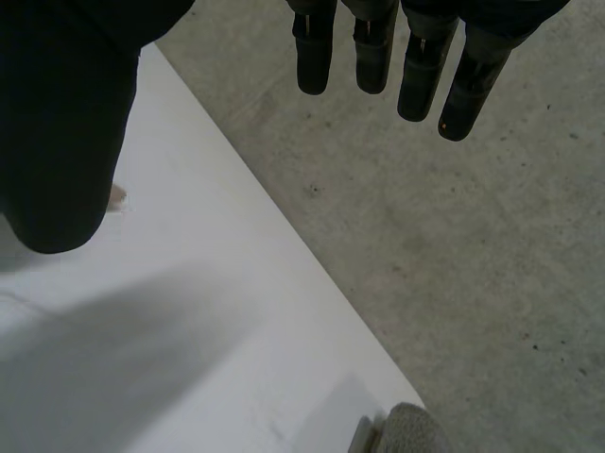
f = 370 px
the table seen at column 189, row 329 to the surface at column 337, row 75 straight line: 51.7 cm
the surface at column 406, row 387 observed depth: 63.6 cm
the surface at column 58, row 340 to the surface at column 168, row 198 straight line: 21.5 cm
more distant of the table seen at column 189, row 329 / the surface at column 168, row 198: The surface at column 168, row 198
